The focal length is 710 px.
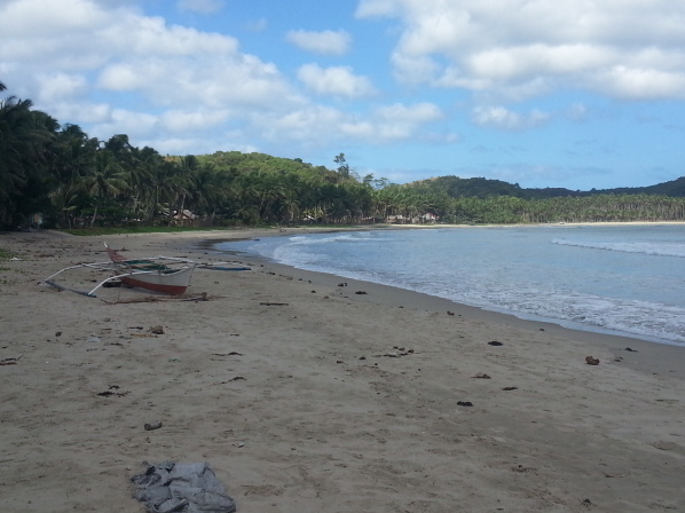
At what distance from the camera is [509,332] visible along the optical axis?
12.9 m

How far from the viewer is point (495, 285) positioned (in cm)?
2347

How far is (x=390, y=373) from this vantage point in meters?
8.78

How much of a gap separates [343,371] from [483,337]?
4193 mm

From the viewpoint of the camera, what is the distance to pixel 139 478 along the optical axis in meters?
4.79

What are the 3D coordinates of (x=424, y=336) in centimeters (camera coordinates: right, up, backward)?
(140, -133, -1205)

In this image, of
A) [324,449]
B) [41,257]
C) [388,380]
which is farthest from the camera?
[41,257]

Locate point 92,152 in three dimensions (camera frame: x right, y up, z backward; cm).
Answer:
(-2299, 967, -6686)

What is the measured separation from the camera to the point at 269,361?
9.04m

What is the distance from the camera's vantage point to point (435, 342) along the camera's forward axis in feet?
37.2

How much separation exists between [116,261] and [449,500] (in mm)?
13908

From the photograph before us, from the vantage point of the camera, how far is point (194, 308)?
1395cm

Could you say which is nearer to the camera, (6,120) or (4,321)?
(4,321)

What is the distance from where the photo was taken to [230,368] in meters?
8.52

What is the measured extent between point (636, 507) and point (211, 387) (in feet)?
14.2

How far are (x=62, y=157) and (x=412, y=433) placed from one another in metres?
61.2

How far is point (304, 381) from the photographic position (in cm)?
798

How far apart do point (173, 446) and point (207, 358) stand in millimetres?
3468

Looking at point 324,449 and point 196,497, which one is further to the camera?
point 324,449

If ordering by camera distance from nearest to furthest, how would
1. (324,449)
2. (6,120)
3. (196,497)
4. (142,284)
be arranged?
(196,497) → (324,449) → (142,284) → (6,120)

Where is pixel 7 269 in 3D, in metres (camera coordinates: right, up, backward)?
(-9.42, -0.33, -20.92)

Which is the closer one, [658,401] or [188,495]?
[188,495]

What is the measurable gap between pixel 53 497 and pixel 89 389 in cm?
284
